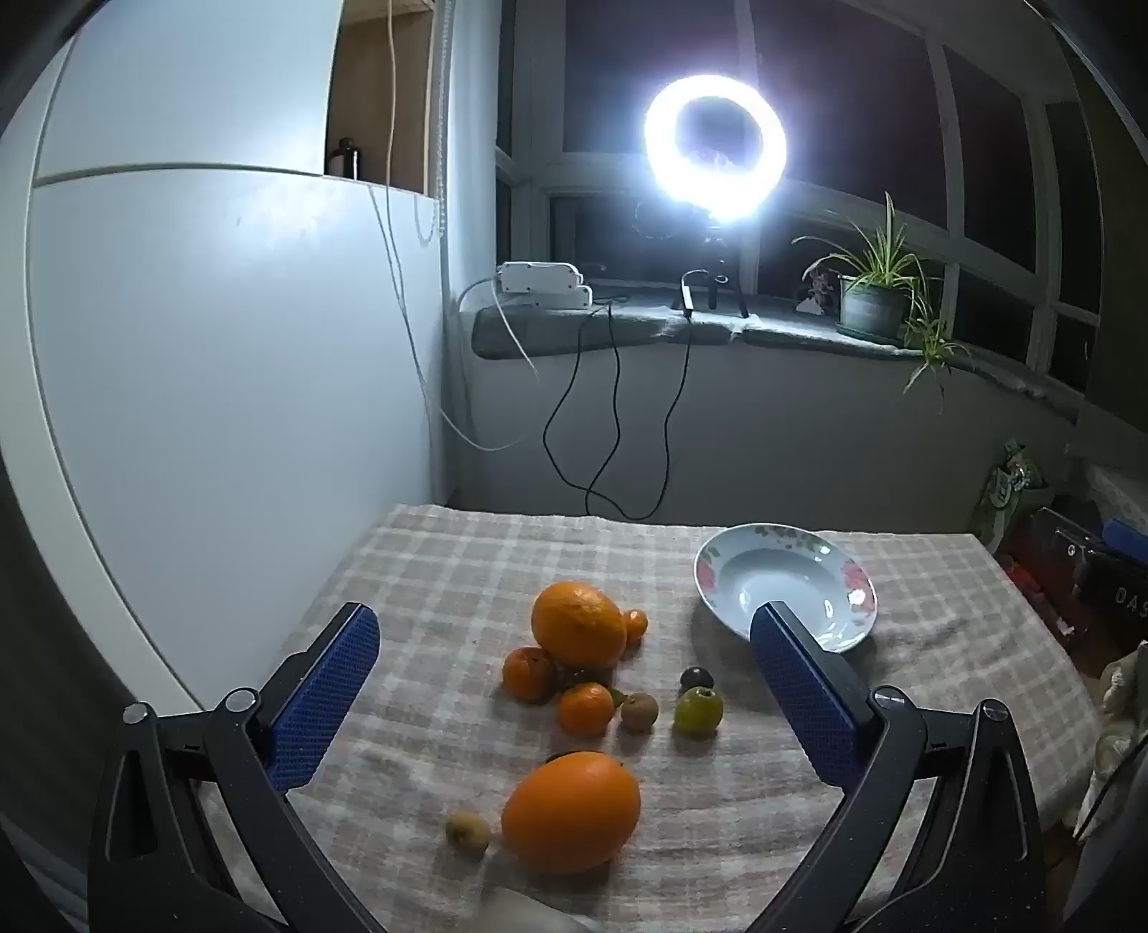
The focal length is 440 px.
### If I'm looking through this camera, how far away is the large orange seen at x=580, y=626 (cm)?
It's roughly 28.5 cm from the lens.

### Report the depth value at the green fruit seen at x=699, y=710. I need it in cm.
About 25.2 cm.

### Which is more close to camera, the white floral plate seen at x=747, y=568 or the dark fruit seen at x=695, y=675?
The dark fruit is nearer.

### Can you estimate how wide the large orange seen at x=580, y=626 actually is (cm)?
Probably around 6.6 cm.

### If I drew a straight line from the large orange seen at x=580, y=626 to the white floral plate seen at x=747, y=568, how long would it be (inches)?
About 8.0 in, straight-line.

